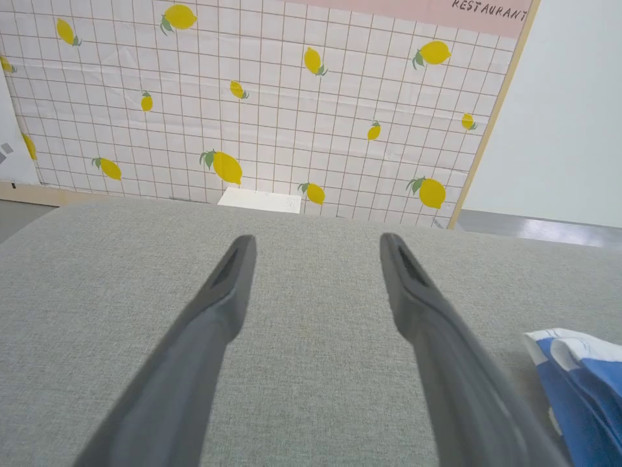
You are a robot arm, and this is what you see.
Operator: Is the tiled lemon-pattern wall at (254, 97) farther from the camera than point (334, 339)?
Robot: Yes.
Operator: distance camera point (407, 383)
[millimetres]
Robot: That's 215 millimetres.
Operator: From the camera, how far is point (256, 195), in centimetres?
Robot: It's about 89.8 centimetres away.
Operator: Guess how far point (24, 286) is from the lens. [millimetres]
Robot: It's about 256 millimetres away.
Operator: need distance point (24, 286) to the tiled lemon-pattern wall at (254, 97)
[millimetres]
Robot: My estimate is 652 millimetres.
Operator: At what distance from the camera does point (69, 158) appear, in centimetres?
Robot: Its depth is about 86.5 centimetres.
